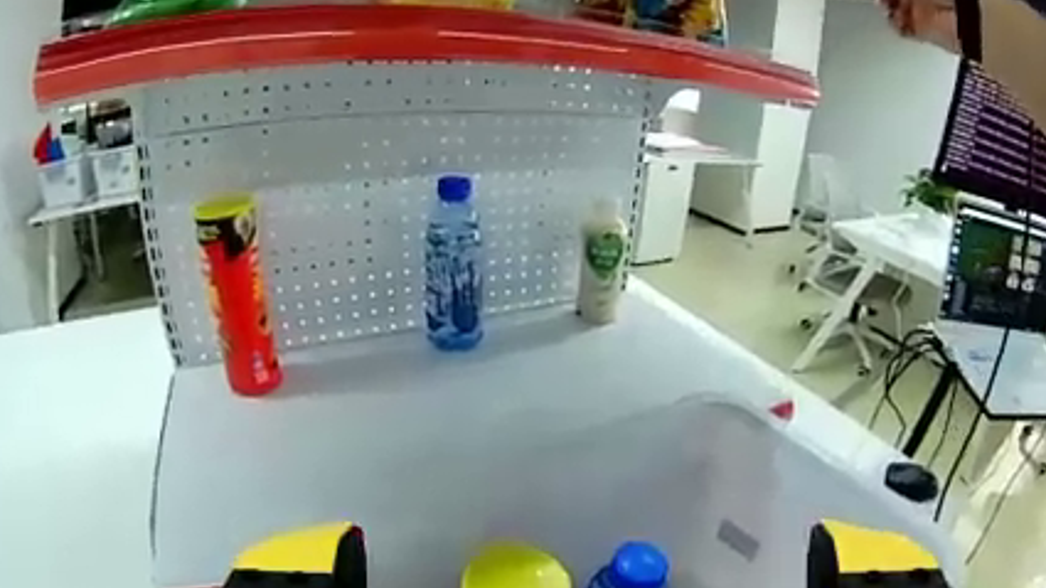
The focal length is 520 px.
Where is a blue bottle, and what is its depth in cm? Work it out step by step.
Location: (456, 227)
Edges: (454, 175), (454, 350)
Apparent span = 350 - 175 = 175 px
Actual span ≈ 21.0 cm
Distance from the camera = focal length × actual span / apparent span = 520 × 21.0 / 175 = 62.4 cm
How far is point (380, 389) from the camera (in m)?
0.536
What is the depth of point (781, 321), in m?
2.930
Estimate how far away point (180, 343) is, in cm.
50.4
